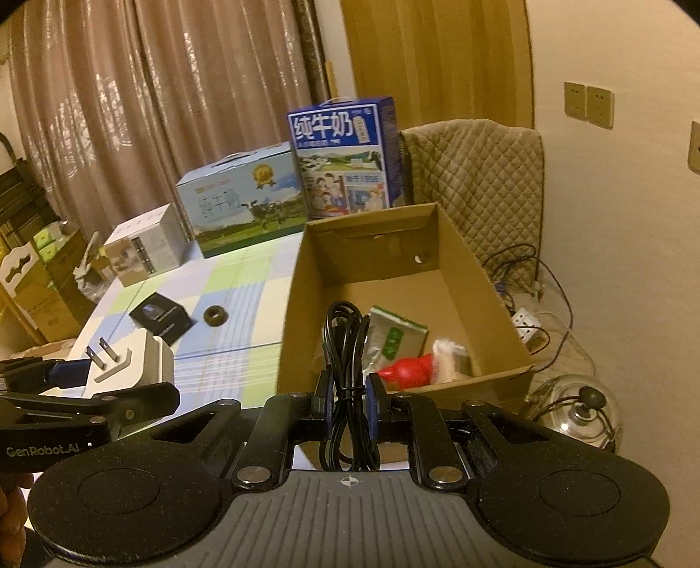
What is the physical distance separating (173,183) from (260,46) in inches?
32.11

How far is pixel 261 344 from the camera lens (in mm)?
496

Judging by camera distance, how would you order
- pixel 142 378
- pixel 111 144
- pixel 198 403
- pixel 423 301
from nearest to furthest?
pixel 142 378, pixel 198 403, pixel 423 301, pixel 111 144

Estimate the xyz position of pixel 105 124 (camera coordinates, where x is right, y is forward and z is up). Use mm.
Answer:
(-1291, 1171, 945)

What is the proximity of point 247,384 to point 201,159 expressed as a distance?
4.787 feet

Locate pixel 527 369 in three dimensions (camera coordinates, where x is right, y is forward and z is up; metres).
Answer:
(0.139, 0.227, -0.052)

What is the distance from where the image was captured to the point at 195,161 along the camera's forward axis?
1.425 meters

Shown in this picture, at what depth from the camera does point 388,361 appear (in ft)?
1.247

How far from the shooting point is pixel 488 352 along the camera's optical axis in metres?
0.345

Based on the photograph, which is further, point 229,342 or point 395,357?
point 229,342

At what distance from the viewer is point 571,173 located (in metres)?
0.649

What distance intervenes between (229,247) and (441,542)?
78.6 centimetres

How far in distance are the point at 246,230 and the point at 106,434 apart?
2.249 feet

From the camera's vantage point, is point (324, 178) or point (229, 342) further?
point (324, 178)

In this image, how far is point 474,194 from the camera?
2.570 feet

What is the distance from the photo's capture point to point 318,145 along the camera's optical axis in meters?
0.660

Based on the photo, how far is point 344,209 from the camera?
745 mm

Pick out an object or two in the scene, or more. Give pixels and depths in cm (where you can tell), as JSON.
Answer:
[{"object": "foil packet", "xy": [396, 338], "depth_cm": 41.2}, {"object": "bundled black cable", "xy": [345, 345]}, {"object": "quilted chair", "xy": [477, 174], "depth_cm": 75.5}, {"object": "charger", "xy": [131, 362], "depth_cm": 16.1}]
